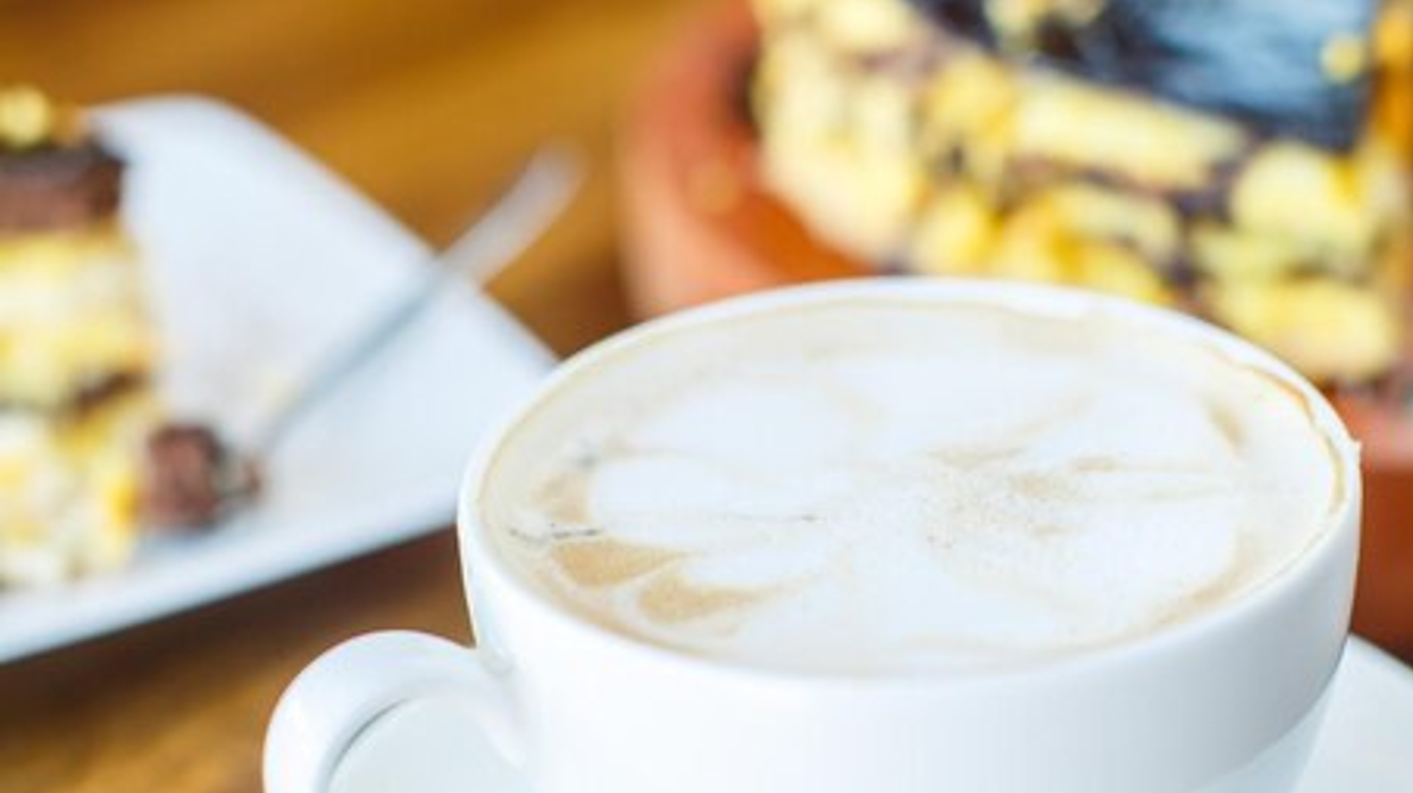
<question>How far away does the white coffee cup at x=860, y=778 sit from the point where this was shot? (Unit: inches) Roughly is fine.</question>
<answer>16 inches.</answer>
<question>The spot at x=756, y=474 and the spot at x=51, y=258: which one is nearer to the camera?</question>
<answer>The spot at x=756, y=474.</answer>
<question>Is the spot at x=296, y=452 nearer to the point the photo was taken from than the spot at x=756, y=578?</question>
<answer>No.</answer>
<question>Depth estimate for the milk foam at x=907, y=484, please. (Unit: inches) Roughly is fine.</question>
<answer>18 inches.</answer>
